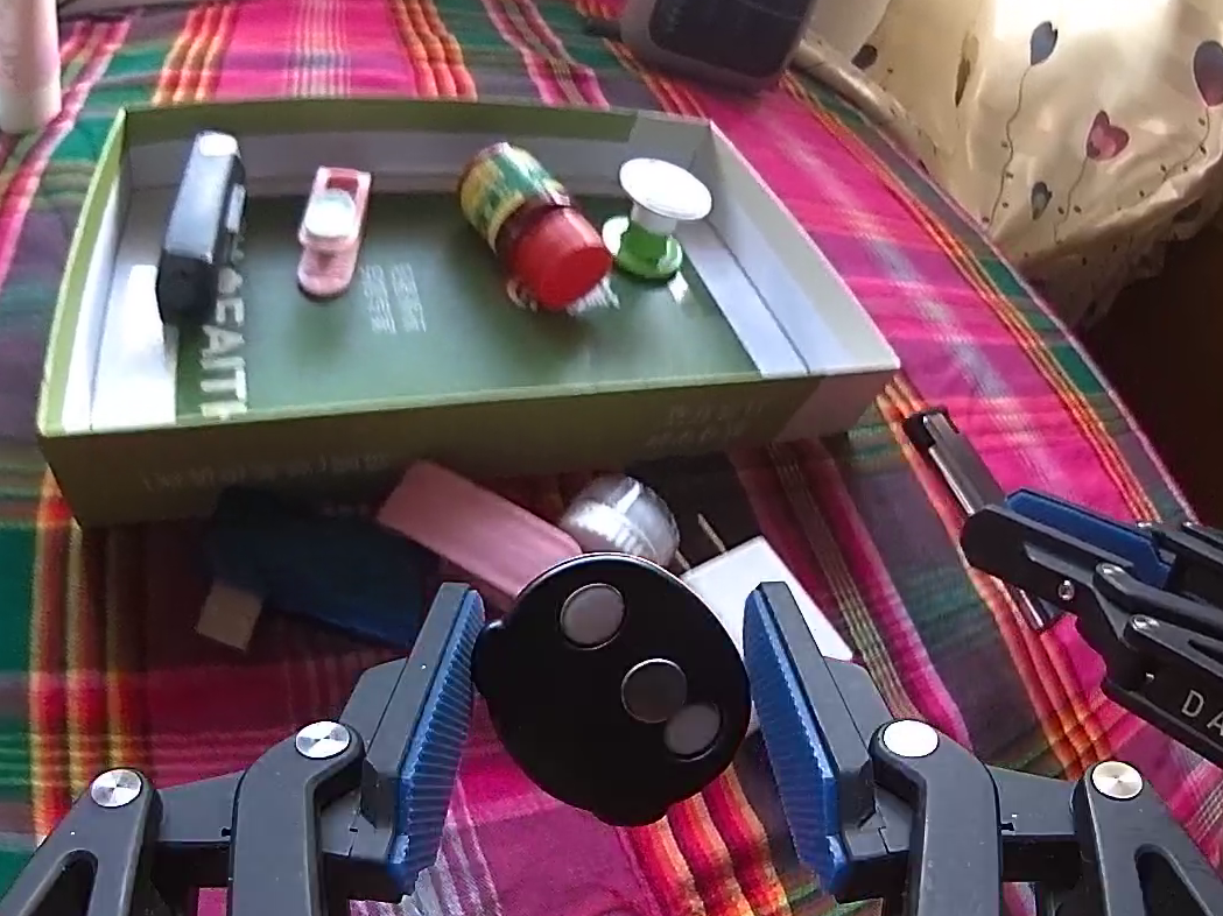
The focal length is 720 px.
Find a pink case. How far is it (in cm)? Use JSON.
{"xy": [478, 530], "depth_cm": 15.2}
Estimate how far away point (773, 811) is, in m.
0.149
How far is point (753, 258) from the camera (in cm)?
28.0
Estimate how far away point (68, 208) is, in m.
0.198
